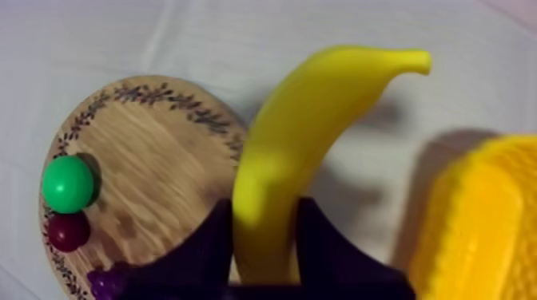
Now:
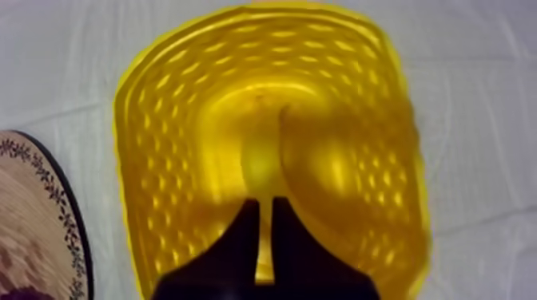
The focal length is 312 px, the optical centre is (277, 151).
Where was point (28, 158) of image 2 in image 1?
[221, 134]
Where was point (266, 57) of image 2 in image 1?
[515, 158]
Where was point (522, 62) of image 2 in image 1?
out of view
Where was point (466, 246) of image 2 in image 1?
out of view
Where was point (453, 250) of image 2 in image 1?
out of view
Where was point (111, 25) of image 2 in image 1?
[367, 33]
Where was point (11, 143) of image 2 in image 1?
[195, 104]
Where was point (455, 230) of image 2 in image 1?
out of view
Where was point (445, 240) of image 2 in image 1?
out of view
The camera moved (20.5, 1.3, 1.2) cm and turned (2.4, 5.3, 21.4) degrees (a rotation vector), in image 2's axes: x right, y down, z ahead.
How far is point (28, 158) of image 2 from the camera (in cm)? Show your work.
In image 1: (221, 134)
Lens distortion: too large to triangulate
Depth by eye ≈ 27.0 cm
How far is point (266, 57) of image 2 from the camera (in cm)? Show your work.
In image 1: (515, 158)
Lens distortion: too large to triangulate
Depth by eye ≈ 24.5 cm
